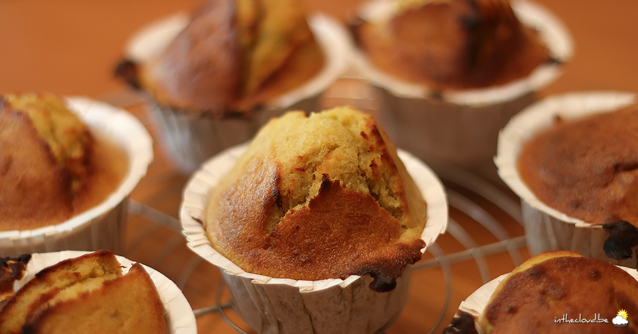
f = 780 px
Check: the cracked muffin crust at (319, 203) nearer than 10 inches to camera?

Yes

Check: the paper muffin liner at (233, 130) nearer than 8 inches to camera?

No

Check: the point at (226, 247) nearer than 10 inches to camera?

Yes

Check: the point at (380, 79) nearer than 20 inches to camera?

Yes

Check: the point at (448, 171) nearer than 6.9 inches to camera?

No

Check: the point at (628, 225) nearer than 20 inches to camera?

Yes

